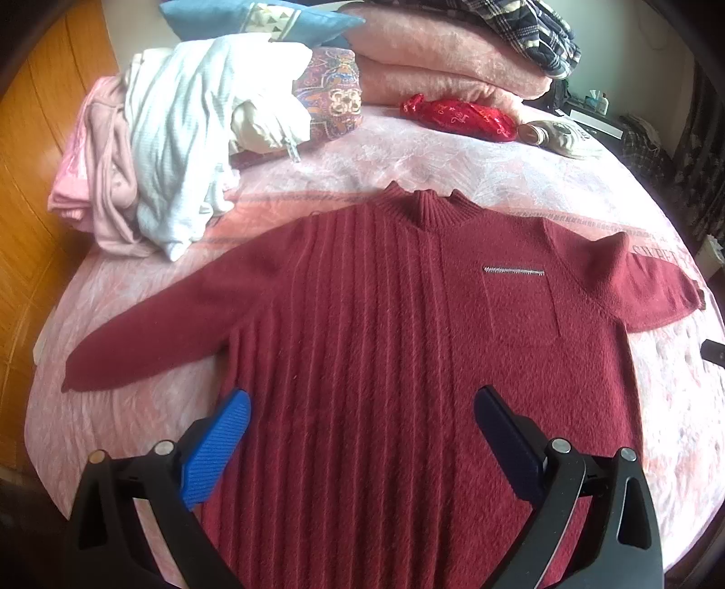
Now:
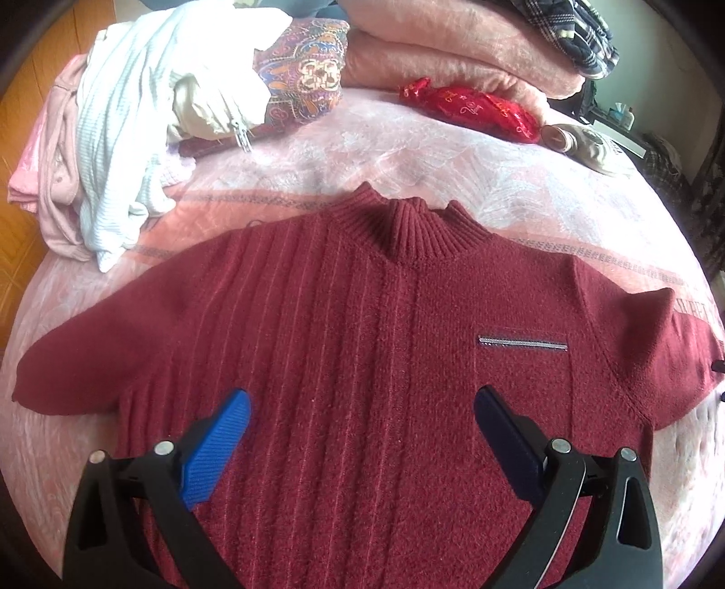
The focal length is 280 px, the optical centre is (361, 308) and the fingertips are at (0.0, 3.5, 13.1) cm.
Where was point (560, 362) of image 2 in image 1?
[541, 281]
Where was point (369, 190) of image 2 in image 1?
[397, 186]
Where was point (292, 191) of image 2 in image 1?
[337, 190]
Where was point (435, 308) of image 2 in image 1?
[453, 253]
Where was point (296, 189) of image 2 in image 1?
[340, 189]
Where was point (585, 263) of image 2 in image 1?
[553, 222]
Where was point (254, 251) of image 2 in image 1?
[324, 229]
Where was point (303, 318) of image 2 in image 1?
[371, 266]
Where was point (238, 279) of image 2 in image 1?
[317, 247]
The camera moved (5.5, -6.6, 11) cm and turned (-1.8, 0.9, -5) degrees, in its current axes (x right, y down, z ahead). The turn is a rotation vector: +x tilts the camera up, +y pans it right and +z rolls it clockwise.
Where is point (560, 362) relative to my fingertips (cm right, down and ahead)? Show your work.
Same point in image 1: (541, 281)
Lens distortion: too large to triangulate
Depth ~ 18.0 cm
Right of the camera ~ 16.0 cm
Down from the camera ~ 4.4 cm
From the fingertips = (right, down, depth) - fingertips = (16.0, 4.4, 18.0) - (0.0, 3.5, 13.1) = (16.0, 0.9, 4.9) cm
Between the fingers? no
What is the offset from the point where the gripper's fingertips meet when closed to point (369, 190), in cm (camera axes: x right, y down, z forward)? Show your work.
Same point in image 1: (397, 186)
Lens distortion: too large to triangulate
Depth ~ 27.6 cm
Right of the camera ~ 0.8 cm
Down from the camera ~ -12.4 cm
From the fingertips = (right, down, depth) - fingertips = (0.8, -12.4, 27.6) - (0.0, 3.5, 13.1) = (0.8, -15.9, 14.5) cm
Between the fingers? no
